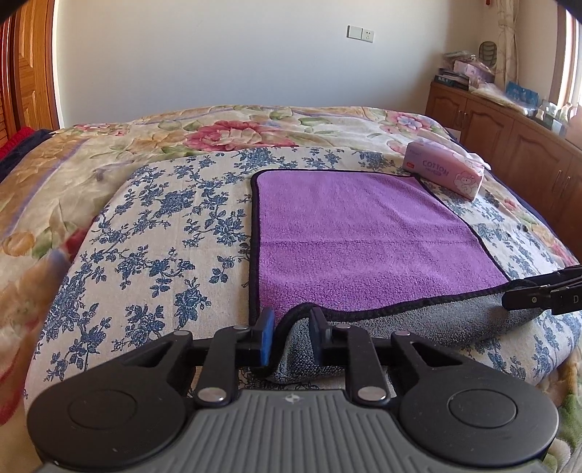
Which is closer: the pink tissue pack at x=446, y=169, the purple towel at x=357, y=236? purple towel
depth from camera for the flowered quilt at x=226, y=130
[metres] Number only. 0.64
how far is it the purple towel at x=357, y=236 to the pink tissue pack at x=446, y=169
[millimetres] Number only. 282
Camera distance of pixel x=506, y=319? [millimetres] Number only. 186
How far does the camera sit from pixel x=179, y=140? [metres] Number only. 0.59
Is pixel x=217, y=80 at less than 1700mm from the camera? Yes.
